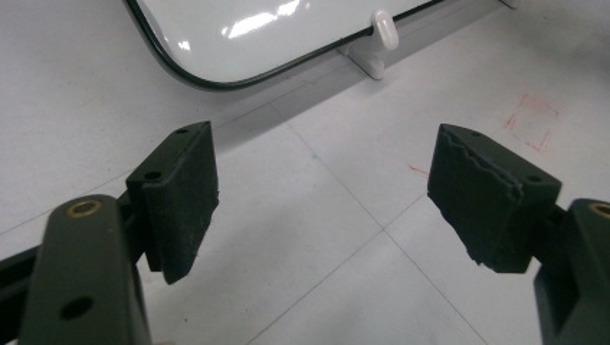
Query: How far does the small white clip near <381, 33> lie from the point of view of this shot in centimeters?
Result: About 17.1 centimeters.
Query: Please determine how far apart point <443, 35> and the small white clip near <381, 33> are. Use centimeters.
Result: My estimate is 9.1 centimeters.
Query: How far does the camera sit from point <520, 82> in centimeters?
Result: I'd say 21.8 centimeters.
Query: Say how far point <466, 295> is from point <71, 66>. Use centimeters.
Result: Around 23.3 centimeters, point to point.
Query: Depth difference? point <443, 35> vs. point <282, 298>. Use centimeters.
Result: Point <443, 35> is farther by 10.7 centimeters.
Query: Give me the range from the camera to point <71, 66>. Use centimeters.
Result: It's about 17.1 centimeters away.
